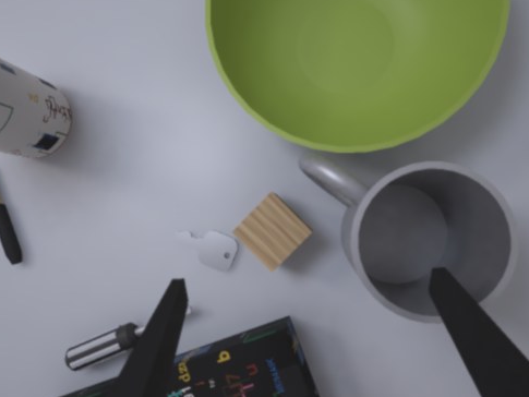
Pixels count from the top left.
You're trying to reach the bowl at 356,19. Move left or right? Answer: right
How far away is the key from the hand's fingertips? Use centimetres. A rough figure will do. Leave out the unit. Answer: 11
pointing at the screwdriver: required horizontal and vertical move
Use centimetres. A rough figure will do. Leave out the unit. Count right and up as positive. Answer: [-12, -9]
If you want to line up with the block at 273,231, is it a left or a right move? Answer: left
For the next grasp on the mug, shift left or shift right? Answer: right
